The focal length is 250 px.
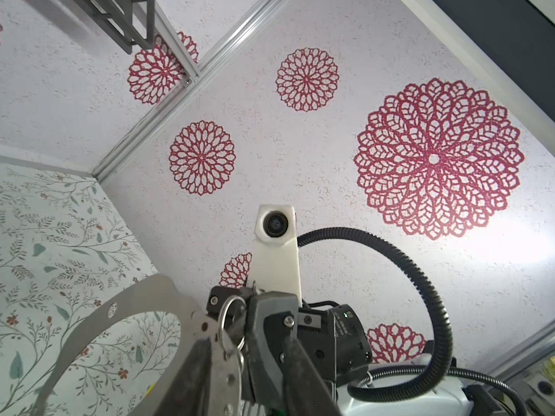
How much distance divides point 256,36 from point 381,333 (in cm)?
84.4

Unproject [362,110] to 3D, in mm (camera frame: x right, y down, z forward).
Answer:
(220, -246, 713)

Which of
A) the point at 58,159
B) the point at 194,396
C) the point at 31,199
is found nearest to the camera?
the point at 194,396

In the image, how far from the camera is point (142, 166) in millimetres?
748

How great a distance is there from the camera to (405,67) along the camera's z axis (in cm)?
70.7

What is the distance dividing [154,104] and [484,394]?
0.864m

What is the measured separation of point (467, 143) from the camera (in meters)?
0.696

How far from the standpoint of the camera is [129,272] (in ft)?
1.841

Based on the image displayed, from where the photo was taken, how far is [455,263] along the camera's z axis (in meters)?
0.697

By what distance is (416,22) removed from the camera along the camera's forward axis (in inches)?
27.82

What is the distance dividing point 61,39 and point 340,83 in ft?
2.084

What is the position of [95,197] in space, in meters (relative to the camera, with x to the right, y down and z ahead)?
(-0.489, -0.026, 0.627)

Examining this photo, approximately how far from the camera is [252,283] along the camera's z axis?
0.215 metres

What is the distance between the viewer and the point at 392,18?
0.711 meters

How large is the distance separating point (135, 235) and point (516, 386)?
103.1 centimetres

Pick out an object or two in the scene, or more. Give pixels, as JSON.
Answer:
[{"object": "keyring", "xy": [242, 344]}]

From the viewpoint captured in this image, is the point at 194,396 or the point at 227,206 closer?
the point at 194,396

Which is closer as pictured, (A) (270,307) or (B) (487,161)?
(A) (270,307)
